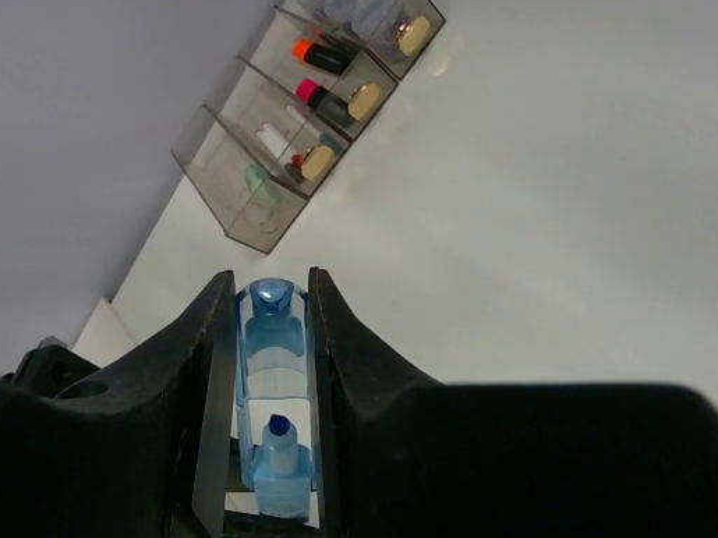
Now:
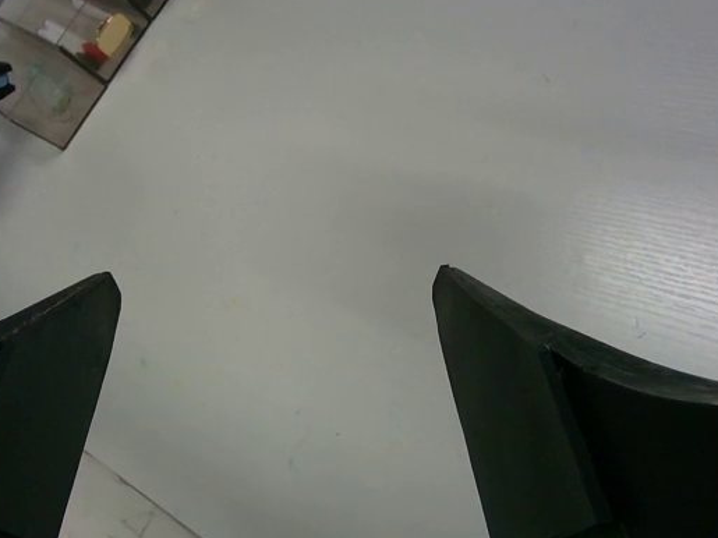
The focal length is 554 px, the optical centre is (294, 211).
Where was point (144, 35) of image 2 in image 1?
[345, 155]
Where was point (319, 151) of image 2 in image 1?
[492, 331]
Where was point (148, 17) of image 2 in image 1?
[350, 139]
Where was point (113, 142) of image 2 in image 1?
[308, 260]
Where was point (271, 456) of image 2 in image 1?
out of view
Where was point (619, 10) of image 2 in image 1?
out of view
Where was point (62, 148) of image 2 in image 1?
[266, 253]
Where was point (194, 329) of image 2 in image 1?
hidden
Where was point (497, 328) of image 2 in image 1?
on the gripper
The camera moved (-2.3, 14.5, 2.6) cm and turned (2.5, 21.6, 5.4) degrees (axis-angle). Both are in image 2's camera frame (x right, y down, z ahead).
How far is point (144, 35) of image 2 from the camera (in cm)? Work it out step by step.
Match in image 1: (345, 155)
Lens distortion: small
Corrected for the turn = (345, 155) rotated by (-2.5, -21.6, -5.4) degrees = (127, 183)
Parallax in y = 183 − 35 = 148 px
Pixels from centre = 183 − 211 = -28 px
Depth = (focal length × move down − pixels from centre × move ahead) ÷ parallax = (554 × 14.5 − (-28) × 2.6) ÷ 148 = (8033 − (-72.8)) ÷ 148 = 8105.8 ÷ 148 = 54.8 cm
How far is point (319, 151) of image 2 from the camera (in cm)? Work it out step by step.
Match in image 1: (492, 331)
Lens distortion: small
Corrected for the turn = (492, 331) rotated by (-2.5, -21.6, -5.4) degrees = (287, 340)
Parallax in y = 340 − 151 = 189 px
Pixels from centre = 340 − 211 = 129 px
Depth = (focal length × move down − pixels from centre × move ahead) ÷ parallax = (554 × 14.5 − 129 × 2.6) ÷ 189 = (8033 − 335.4) ÷ 189 = 7697.6 ÷ 189 = 40.7 cm
